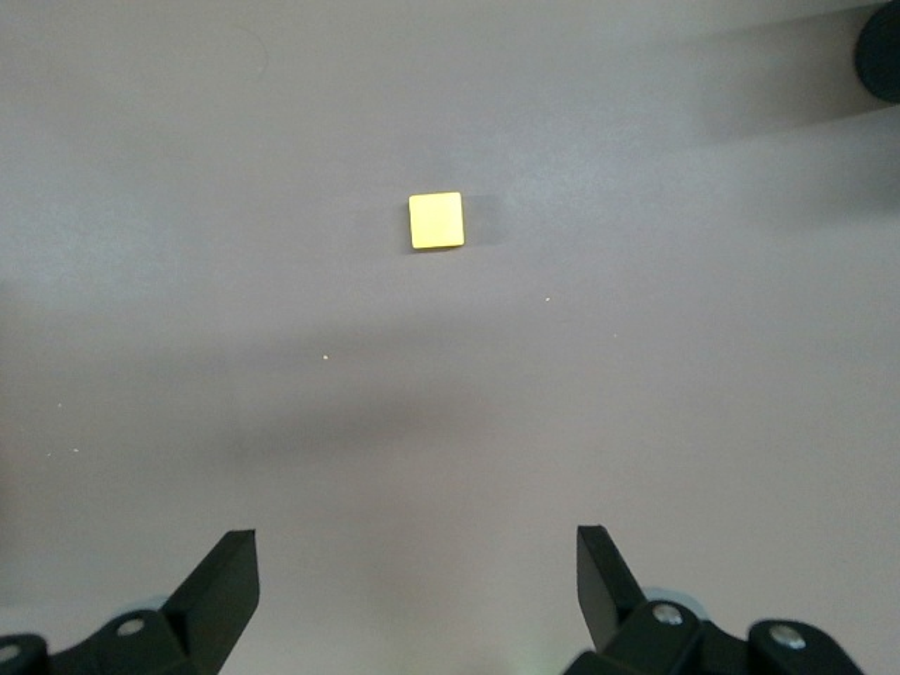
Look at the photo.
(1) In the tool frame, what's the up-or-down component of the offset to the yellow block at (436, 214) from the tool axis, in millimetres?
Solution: up: 137
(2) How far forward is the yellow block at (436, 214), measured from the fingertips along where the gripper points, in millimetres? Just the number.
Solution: 377
